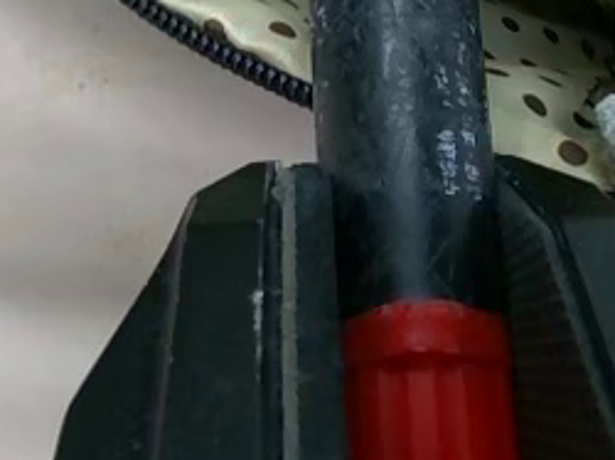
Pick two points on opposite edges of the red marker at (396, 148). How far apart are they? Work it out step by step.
Real span ≈ 1.7 cm
Edge pixels: (318, 154), (490, 143)
Apparent span = √((490 − 318)² + (154 − 143)²) = 172 px
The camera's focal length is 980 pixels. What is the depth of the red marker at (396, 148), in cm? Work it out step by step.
Depth = focal length × real span / apparent span = 980 × 1.7 / 172 = 9.7 cm
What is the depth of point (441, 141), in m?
0.093
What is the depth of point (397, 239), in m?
0.088
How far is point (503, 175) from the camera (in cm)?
9.4
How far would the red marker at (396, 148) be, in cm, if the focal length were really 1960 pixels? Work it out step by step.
Depth = focal length × real span / apparent span = 1960 × 1.7 / 172 = 19.4 cm
